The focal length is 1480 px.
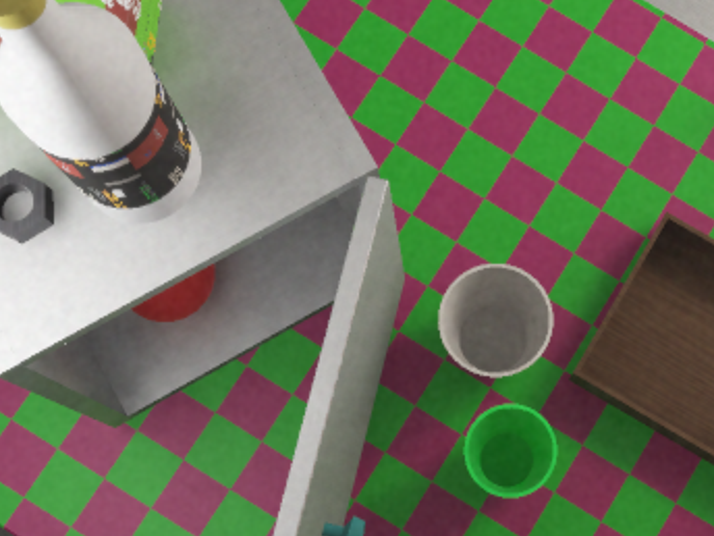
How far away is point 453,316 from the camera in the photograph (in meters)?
1.227

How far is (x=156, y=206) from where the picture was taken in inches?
37.08

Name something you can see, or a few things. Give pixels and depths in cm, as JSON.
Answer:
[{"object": "cup", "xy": [509, 449], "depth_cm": 124.9}]

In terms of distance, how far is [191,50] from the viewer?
39.06 inches

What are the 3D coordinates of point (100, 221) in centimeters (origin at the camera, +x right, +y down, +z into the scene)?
(-16.1, -3.0, 97.2)

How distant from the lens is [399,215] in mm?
1300

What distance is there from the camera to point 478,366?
49.79 inches

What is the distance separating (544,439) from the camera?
117.8 cm

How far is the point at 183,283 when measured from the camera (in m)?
1.216

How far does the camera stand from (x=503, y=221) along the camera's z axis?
1.293 meters
